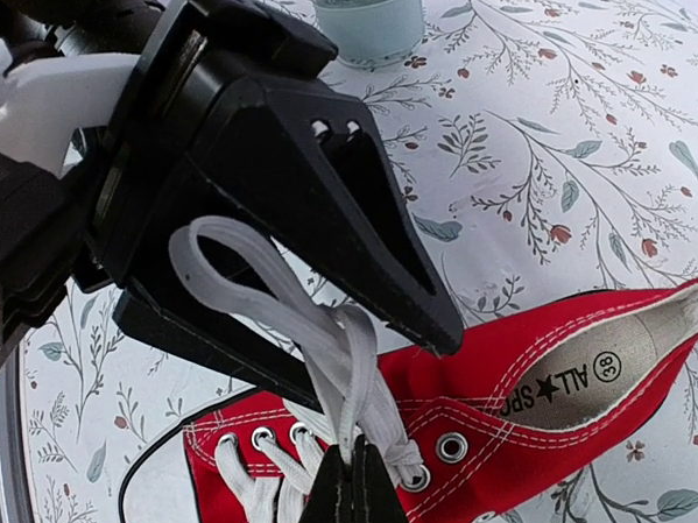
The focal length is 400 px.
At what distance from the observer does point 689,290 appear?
94 millimetres

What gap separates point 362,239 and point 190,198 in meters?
0.042

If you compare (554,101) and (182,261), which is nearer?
(182,261)

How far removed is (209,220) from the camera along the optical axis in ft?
0.272

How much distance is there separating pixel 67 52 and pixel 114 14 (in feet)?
0.066

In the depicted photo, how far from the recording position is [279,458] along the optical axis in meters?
0.124

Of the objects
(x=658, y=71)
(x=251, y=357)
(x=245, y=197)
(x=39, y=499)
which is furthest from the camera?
(x=658, y=71)

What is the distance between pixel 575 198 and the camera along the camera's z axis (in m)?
0.194

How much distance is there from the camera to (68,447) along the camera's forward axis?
19.3cm

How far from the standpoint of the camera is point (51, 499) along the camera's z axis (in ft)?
0.584

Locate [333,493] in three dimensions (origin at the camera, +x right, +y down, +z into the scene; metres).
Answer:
(-0.003, 0.046, 0.070)

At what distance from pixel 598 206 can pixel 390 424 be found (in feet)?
0.555

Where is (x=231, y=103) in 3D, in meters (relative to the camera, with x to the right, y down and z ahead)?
(-0.022, -0.030, 0.069)

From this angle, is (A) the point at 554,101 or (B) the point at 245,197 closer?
(B) the point at 245,197

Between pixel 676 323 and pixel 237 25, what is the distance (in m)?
0.168

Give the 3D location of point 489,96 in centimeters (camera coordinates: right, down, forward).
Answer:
(9.6, -11.2, 24.2)

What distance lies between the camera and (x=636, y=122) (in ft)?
0.676

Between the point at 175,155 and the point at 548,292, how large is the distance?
0.170 m

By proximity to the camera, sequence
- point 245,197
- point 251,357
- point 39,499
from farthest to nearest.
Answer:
1. point 39,499
2. point 251,357
3. point 245,197

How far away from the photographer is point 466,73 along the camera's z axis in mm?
257

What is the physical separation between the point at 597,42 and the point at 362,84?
0.202 m

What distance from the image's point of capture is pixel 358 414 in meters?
0.096

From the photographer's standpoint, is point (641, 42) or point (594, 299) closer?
point (594, 299)
